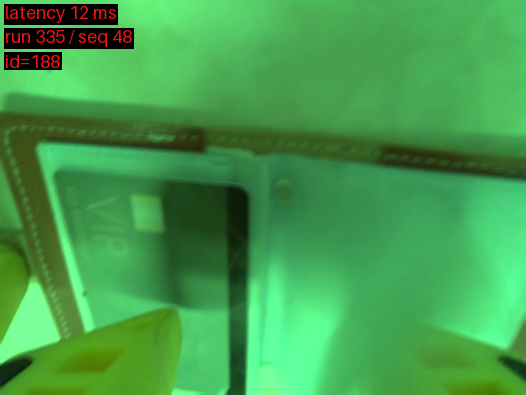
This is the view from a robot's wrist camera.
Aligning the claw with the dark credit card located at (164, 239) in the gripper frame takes 2.8 cm to the left and 2.4 cm up.
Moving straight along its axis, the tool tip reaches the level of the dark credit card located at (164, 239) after 0.8 cm.
